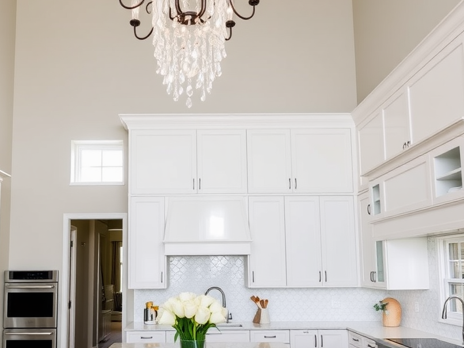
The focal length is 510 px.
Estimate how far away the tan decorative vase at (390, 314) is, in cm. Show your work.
Opposite edges: (393, 297), (391, 327)
Actual size ~ 29.7 cm
Size in the image = sqrt((393 - 391)**2 + (327 - 297)**2) = 30 px
Distance = focal length * actual size / size in the image = 510 * 29.7 / 30 = 504.9 cm
